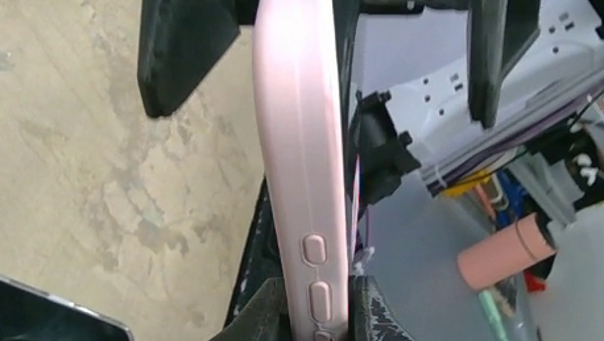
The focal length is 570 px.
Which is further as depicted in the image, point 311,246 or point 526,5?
point 526,5

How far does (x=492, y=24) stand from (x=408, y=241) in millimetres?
644

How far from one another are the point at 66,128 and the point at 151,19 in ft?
1.105

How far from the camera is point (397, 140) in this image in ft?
1.677

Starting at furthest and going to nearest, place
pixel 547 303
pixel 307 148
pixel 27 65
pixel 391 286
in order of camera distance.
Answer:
pixel 547 303 > pixel 391 286 > pixel 27 65 > pixel 307 148

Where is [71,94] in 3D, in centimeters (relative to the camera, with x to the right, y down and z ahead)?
(-18.2, -6.0, 47.1)

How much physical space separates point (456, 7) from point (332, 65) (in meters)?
0.134

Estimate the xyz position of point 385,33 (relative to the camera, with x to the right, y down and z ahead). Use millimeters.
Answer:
(119, -192, 797)

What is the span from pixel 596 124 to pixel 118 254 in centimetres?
73.1

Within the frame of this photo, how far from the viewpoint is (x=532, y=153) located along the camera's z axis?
1478 mm

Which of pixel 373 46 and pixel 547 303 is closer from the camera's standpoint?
pixel 373 46

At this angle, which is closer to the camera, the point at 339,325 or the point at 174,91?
the point at 339,325

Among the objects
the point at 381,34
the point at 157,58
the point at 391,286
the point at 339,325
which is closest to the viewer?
the point at 339,325

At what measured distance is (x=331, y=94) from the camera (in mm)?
81

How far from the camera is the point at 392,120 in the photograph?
1.701ft

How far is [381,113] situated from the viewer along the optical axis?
0.524 meters

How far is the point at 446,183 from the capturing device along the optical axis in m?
0.903

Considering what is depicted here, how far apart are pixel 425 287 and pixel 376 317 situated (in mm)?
644

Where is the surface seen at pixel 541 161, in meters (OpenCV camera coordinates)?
(0.648, -0.025, 1.480)

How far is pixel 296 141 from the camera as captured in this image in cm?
8.4

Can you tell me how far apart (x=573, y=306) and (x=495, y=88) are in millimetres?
3007

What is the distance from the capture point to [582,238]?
114.75 inches

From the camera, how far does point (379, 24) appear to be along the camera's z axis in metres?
0.789
